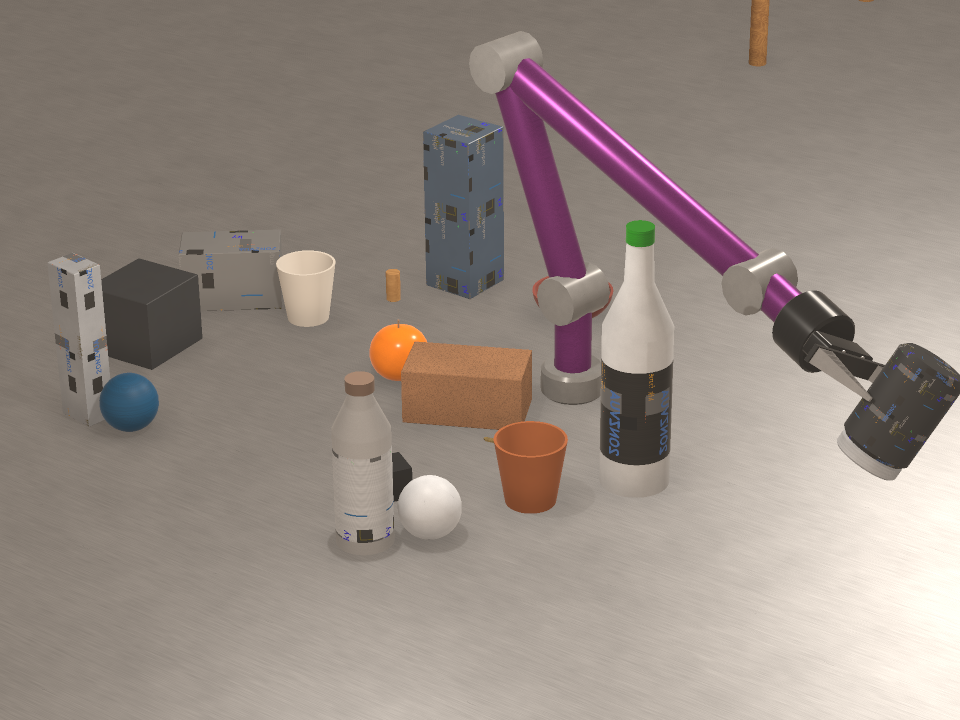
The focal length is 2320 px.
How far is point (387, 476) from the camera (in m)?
2.362
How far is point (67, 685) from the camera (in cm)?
218.8
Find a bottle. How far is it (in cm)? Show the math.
Pixel: (636, 377)
Endpoints: (634, 497), (639, 220)
Apparent size = √((639 - 634)² + (497 - 220)²) = 277 px
Real size ≈ 30.7 cm
Distance from the camera = focal length · real size / apparent size = 2320 · 30.7 / 277 = 257.1 cm
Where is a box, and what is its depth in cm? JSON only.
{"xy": [150, 312], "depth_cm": 273.0}
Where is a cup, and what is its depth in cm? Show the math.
Pixel: (306, 286)
Endpoints: (305, 251), (305, 326)
Apparent size = 326 - 251 = 75 px
Real size ≈ 9.7 cm
Distance from the camera = focal length · real size / apparent size = 2320 · 9.7 / 75 = 300.1 cm
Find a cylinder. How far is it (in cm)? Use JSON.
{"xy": [393, 285], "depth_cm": 290.9}
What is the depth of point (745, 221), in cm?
313.3
